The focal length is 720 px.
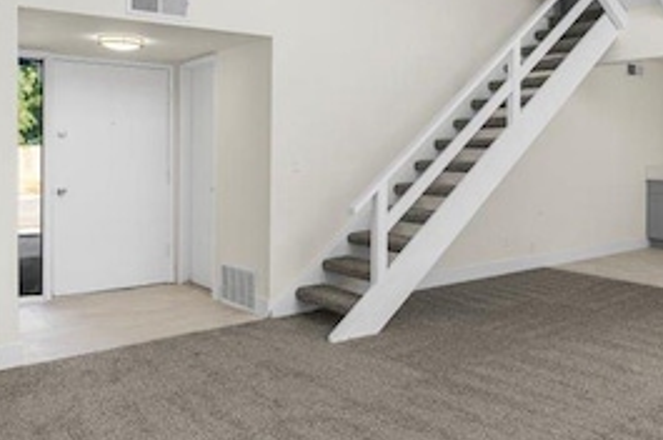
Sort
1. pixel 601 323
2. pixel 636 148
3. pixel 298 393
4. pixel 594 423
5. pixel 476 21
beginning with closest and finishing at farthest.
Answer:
pixel 594 423 < pixel 298 393 < pixel 601 323 < pixel 476 21 < pixel 636 148

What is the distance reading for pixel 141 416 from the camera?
3950 millimetres

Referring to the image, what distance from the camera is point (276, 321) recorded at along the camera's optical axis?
568 cm

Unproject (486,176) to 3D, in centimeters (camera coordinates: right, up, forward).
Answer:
(124, 35, 560)

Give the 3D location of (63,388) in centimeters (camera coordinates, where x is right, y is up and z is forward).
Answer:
(-138, -88, 445)

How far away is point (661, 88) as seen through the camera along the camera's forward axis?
834 cm

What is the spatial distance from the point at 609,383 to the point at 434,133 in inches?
108

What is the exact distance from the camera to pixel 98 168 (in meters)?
6.87

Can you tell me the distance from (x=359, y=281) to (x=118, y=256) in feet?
8.54

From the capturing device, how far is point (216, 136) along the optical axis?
21.3ft

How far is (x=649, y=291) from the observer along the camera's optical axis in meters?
6.06

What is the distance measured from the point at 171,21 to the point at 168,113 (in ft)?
7.14

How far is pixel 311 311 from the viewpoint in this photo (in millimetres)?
5897

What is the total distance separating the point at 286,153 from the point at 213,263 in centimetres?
144

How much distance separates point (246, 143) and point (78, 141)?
5.40 feet

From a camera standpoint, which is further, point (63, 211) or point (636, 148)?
point (636, 148)

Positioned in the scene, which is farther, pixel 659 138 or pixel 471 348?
pixel 659 138

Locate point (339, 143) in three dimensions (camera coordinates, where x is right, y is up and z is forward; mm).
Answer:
(92, 632, 5902)

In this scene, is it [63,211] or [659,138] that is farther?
[659,138]

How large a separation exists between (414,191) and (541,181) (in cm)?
255

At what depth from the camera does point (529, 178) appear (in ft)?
23.5

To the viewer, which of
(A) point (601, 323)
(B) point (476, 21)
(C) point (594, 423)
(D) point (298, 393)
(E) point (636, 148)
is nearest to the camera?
(C) point (594, 423)

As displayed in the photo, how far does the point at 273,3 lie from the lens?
5.46 m
